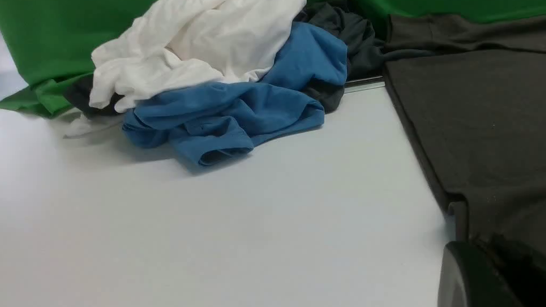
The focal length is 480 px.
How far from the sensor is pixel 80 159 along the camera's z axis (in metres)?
0.499

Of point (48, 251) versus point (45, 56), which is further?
point (45, 56)

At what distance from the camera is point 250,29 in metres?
0.505

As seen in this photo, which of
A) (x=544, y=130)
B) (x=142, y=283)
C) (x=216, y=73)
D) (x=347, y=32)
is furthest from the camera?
(x=347, y=32)

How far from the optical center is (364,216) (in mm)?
355

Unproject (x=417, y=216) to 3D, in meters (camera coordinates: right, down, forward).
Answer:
(0.105, 0.046, 0.346)

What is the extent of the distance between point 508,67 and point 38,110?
1.824ft

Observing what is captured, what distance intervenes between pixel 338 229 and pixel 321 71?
0.667 feet

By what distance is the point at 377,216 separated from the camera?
35.3 centimetres

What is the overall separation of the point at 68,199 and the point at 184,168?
0.102 meters

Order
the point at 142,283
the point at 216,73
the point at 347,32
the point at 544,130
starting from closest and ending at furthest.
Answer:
the point at 142,283, the point at 544,130, the point at 216,73, the point at 347,32

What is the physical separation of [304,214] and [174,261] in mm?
101

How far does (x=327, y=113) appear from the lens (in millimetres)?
498

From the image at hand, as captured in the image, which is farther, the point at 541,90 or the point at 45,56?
the point at 45,56

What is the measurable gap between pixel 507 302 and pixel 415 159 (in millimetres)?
327

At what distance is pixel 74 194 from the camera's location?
0.444 metres

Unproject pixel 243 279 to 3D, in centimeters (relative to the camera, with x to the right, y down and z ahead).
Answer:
(-1.9, 8.4, 32.2)

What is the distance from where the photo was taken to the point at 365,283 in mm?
302

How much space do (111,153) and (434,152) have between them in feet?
1.027

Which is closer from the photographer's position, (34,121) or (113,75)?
(113,75)

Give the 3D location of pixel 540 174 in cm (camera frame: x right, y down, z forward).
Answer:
(20.3, 1.6, 35.7)

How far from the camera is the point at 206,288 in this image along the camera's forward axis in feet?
1.055

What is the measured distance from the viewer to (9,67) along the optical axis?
2.553ft
